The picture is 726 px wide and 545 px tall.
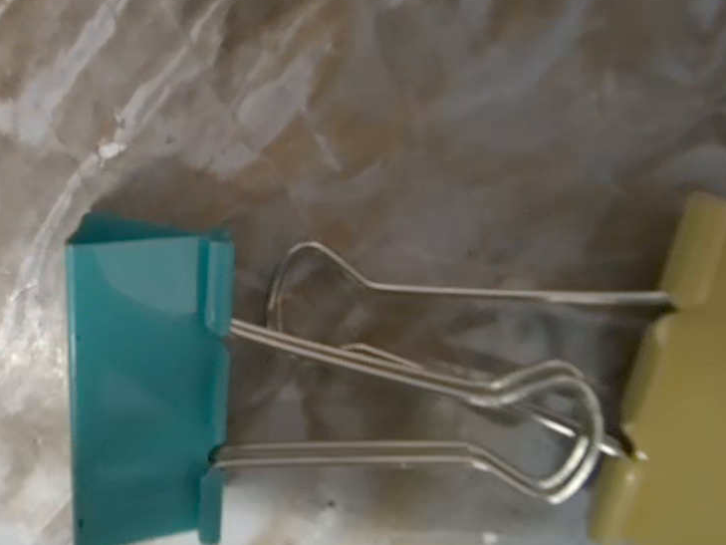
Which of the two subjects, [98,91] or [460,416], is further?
[460,416]

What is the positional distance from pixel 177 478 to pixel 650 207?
82 millimetres

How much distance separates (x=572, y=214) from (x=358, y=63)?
1.53 inches

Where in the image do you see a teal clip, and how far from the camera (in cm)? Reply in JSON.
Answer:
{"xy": [141, 388], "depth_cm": 10.0}

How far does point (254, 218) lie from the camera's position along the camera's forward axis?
110mm

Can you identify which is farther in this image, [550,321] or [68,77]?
[550,321]

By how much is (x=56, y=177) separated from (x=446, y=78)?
0.207 ft

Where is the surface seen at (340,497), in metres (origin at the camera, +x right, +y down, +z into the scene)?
(-0.005, 0.038, 0.126)

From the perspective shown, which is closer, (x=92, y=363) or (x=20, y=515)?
(x=92, y=363)

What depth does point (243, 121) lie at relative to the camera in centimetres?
10.5

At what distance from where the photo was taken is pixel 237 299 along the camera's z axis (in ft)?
0.370

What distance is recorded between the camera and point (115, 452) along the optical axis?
0.330 feet

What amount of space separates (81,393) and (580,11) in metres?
0.088

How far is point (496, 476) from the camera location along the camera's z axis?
0.127 metres

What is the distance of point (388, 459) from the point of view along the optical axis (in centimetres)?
12.4

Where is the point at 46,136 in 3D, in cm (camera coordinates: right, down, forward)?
(-5.2, -2.1, 10.2)

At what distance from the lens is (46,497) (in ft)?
0.396

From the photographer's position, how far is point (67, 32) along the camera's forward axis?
0.320 feet
